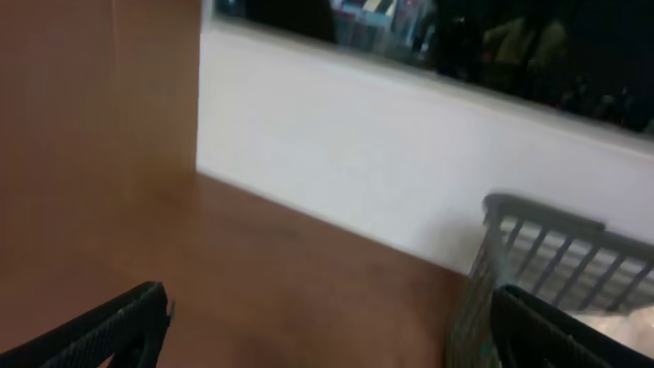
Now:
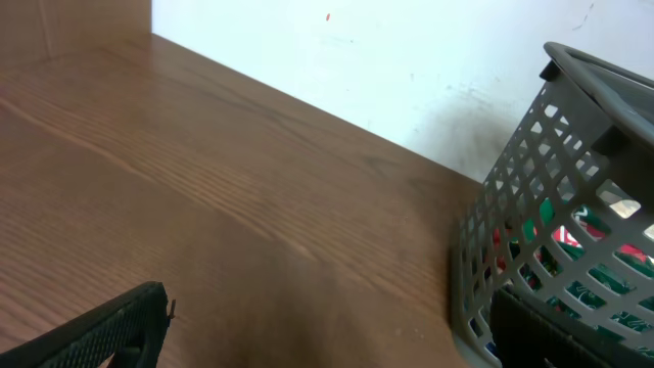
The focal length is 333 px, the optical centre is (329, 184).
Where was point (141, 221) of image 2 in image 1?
[198, 348]
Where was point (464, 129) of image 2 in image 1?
[452, 235]
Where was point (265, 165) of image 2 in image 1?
[288, 285]
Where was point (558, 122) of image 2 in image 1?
[492, 266]
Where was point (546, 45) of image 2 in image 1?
[486, 198]
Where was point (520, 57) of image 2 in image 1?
[485, 181]
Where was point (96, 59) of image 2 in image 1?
[158, 205]
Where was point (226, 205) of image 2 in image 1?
[259, 328]
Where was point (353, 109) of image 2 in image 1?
[358, 223]
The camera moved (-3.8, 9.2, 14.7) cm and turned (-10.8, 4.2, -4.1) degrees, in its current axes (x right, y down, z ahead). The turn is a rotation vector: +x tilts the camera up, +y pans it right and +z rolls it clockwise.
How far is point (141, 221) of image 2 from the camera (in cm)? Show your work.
In image 1: (198, 348)
Lens distortion: small
Without the rotation = (198, 348) rotated by (10.8, -4.2, 4.1) degrees = (170, 270)
Shift in y = 270 - 221 = 49 px
Pixels from centre = 270 - 184 = 86 px
Depth = (focal length * move down - pixels from centre * move ahead) / shift = (333 * 9.2 - 86 * 14.7) / 49 = (3063.6 - 1264.2) / 49 = 1799.4 / 49 = 36.7 cm
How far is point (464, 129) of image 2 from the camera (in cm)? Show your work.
In image 1: (452, 235)
Lens distortion: small
Without the rotation = (452, 235) rotated by (10.8, -4.2, 4.1) degrees = (422, 179)
Shift in y = 179 - 129 = 50 px
Pixels from centre = 179 - 184 = -5 px
Depth = (focal length * move down - pixels from centre * move ahead) / shift = (333 * 9.2 - (-5) * 14.7) / 50 = (3063.6 - (-73.5)) / 50 = 3137.1 / 50 = 62.7 cm
